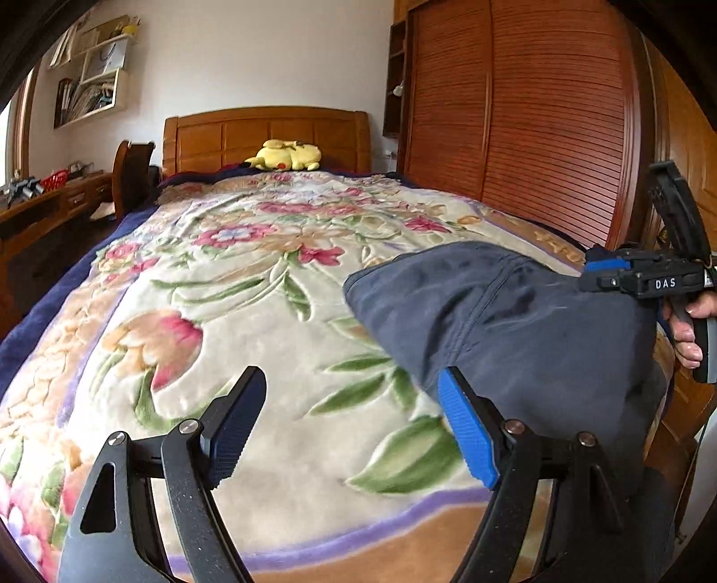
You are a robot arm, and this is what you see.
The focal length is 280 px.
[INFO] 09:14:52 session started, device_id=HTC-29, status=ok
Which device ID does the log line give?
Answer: The device ID in the log line is HTC-29.
Depth estimate for the slatted wooden wardrobe at <537, 117>, please. Report lengths in millimeters.
Answer: 722 mm
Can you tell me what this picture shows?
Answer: It shows a bedroom with a flower-patterned cover on the bed, a dark grey piece of fabric lying on it, a yellow plush toy at the far end, and gripper jaws in the foreground.
what depth is the wooden headboard at <268, 130> at
Report lengths in millimeters.
Answer: 1512 mm
Can you tell me whether the surface at <573, 266> or the yellow plush toy at <287, 154> is closer to the camera?
Answer: The surface at <573, 266>
Distance of the floral bedspread at <251, 287> from the lens? Report lengths in millimeters.
Answer: 404 mm
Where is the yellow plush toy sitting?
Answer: The yellow plush toy is on the bed, in front of the headboard.
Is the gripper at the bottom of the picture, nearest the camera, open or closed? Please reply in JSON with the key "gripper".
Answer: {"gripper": "open"}
